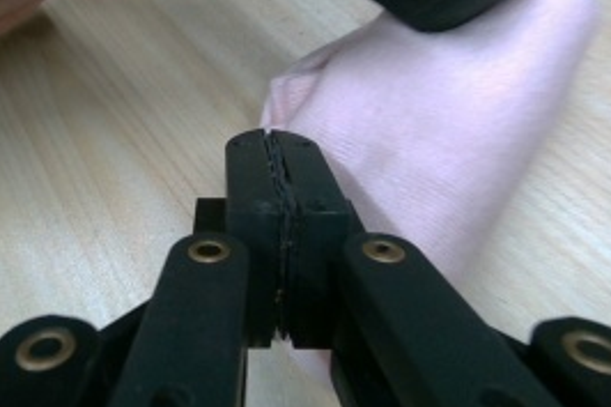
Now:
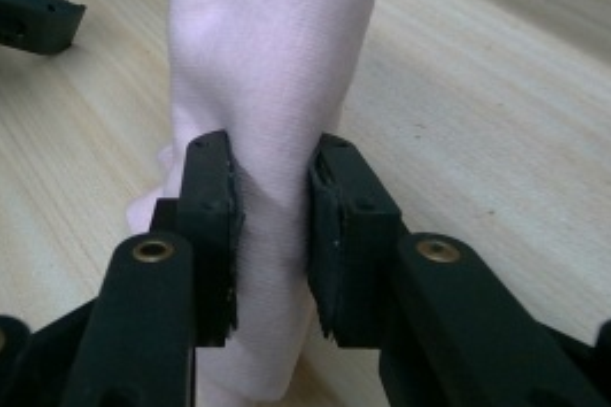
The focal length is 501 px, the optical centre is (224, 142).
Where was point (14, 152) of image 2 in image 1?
[116, 102]
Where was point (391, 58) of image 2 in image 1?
hidden
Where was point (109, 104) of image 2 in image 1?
[227, 54]
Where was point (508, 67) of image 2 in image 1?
out of view
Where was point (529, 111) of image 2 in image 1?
out of view
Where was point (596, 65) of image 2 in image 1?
out of view
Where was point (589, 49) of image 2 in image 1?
out of view
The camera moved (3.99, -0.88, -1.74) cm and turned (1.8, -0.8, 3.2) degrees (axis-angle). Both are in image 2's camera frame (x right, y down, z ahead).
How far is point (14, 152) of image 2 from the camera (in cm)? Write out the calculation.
Same point in image 1: (116, 102)
Lens distortion: small
With the camera's turn undone = (116, 102) rotated by (-1.8, 0.8, -3.2) degrees = (122, 124)
Shift in x = 122 − 14 = 108 px
Pixels from centre = 122 − 224 = -102 px
Depth = (focal length × move right − pixels from centre × move ahead) / shift = (501 × 3.99 − (-102) × (-1.74)) / 108 = (1998.99 − 177.48) / 108 = 1821.51 / 108 = 16.9 cm
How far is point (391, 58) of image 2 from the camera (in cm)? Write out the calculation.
Same point in image 1: hidden, so can't triangulate
Depth by eye ≈ 14.4 cm
